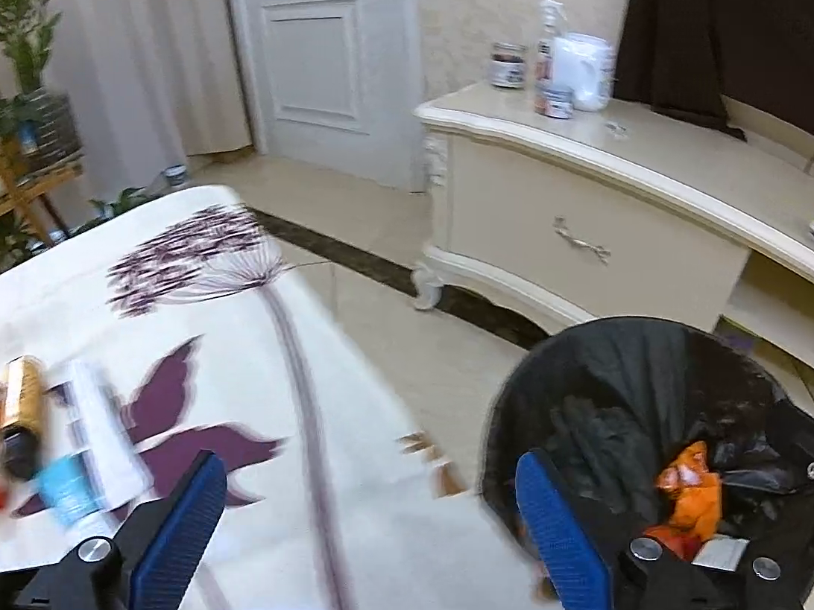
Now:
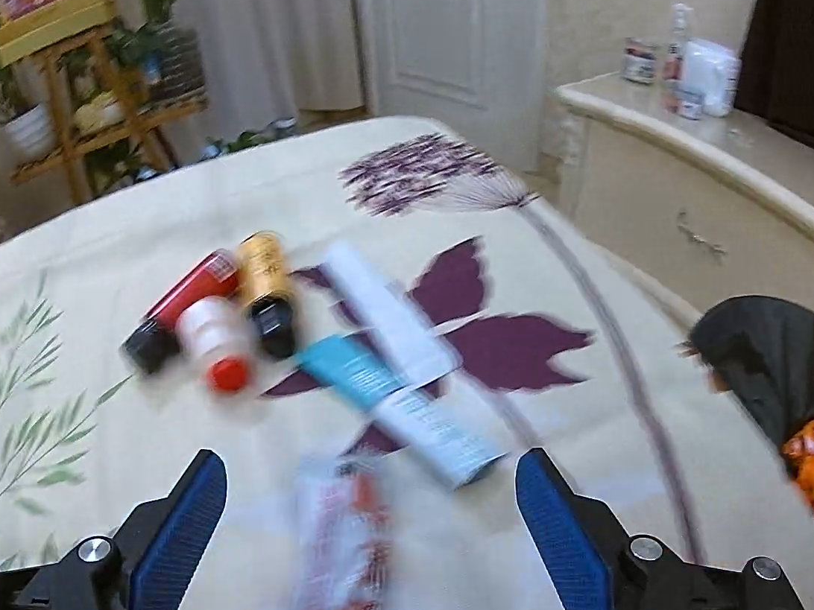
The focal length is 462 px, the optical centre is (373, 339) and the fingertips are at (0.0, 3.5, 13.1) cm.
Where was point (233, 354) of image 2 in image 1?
out of view
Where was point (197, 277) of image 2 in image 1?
out of view
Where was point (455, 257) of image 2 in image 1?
[172, 363]
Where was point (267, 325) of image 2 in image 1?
[8, 454]
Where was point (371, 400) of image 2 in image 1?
[70, 522]
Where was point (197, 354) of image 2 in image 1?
out of view
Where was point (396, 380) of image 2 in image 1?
[95, 502]
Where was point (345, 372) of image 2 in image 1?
[61, 494]
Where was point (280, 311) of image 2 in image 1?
[22, 438]
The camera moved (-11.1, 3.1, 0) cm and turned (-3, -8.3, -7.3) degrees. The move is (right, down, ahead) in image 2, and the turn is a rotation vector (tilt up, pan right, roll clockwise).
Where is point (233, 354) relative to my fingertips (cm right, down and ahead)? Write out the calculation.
Match in image 1: out of view, so can't triangulate
Depth by eye ≈ 18.0 cm
Right of the camera = (x − centre x) × depth / focal length = (233 − 373) × 18.0 / 462 = -5.5 cm
Down from the camera = (y − centre y) × depth / focal length = (354 − 339) × 18.0 / 462 = 0.6 cm
Offset = (right, down, depth) − fingertips = (-5.5, 0.6, 18.0) − (0.0, 3.5, 13.1) = (-5.5, -2.9, 4.9) cm
If I closed now, would that point be between the fingertips? no
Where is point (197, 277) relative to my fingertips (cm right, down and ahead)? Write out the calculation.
Match in image 1: out of view, so can't triangulate
Depth by eye ≈ 21.1 cm
Right of the camera ≈ -8.5 cm
Down from the camera ≈ -3.0 cm
Offset = (right, down, depth) − fingertips = (-8.5, -3.0, 21.1) − (0.0, 3.5, 13.1) = (-8.5, -6.5, 8.0) cm
If I closed now, would that point be between the fingertips? no
